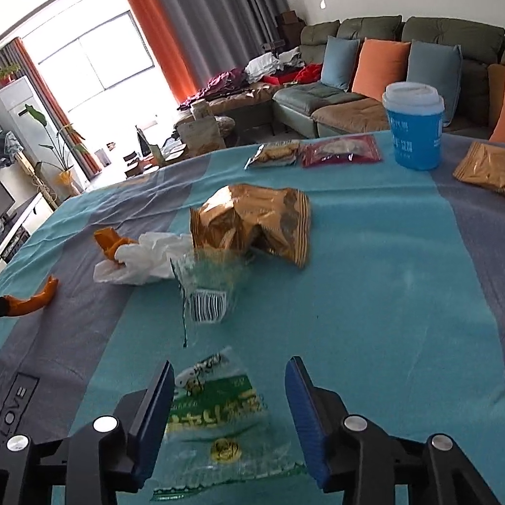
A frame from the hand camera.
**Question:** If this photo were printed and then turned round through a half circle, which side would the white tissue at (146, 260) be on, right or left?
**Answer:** right

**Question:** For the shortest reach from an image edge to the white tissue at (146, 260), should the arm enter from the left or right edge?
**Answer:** left

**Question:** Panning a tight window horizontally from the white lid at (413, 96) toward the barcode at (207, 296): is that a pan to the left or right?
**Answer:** left

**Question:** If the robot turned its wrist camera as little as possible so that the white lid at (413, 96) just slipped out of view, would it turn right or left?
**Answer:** left

